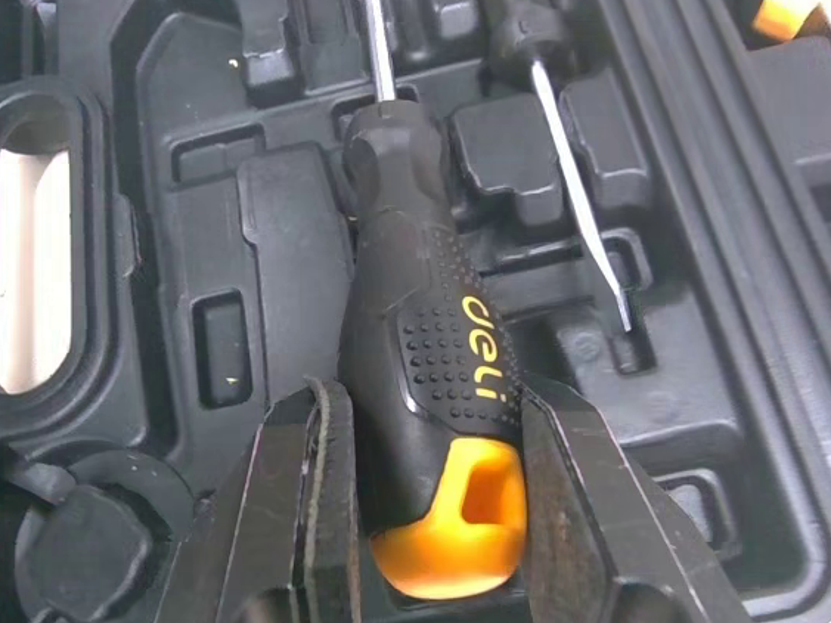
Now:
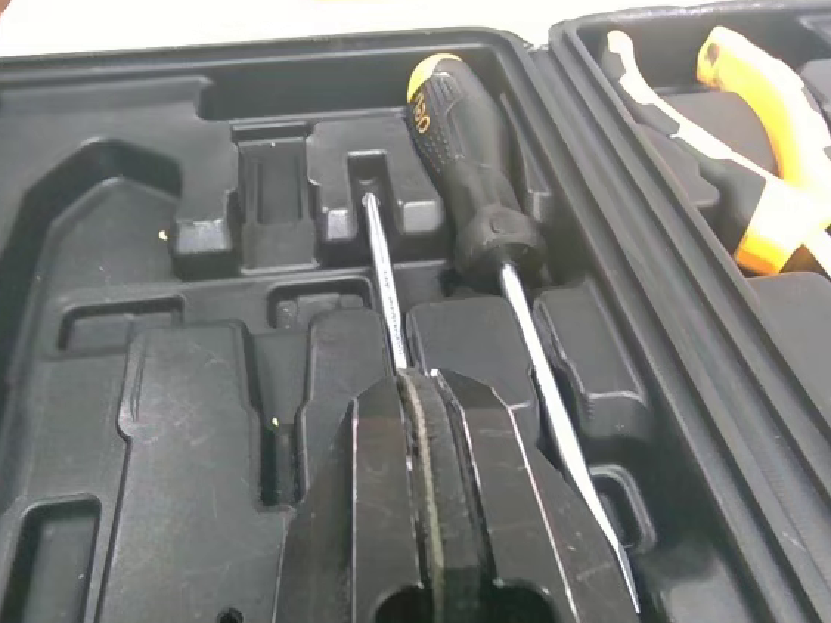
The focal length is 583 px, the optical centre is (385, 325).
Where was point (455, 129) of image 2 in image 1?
out of view
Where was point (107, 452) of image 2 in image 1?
[235, 257]
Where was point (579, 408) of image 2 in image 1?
[594, 185]
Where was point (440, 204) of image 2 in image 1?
[474, 4]
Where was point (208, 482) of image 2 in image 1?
[317, 269]
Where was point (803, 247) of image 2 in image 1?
[819, 7]
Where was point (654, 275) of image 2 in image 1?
[665, 59]
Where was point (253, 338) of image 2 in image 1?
[327, 154]
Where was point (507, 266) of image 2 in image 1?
[536, 63]
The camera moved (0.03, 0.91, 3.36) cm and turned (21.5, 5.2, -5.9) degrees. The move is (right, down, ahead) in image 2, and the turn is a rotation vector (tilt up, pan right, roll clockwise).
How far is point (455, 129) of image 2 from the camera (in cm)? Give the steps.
Match in image 1: out of view, so can't triangulate
Estimated depth ~ 15.2 cm
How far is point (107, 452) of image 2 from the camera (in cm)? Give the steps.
Match in image 1: (235, 257)
Lens distortion: small
With the camera's turn undone = (235, 257) rotated by (-21.5, -5.2, 5.9) degrees = (169, 461)
Shift in x = 169 - 107 = 62 px
Pixels from centre = 169 - 385 = -216 px
Depth = (focal length * move right - pixels from centre * move ahead) / shift = (583 * 0.03 - (-216) * 3.36) / 62 = (17.49 - (-725.76)) / 62 = 743.25 / 62 = 12.0 cm
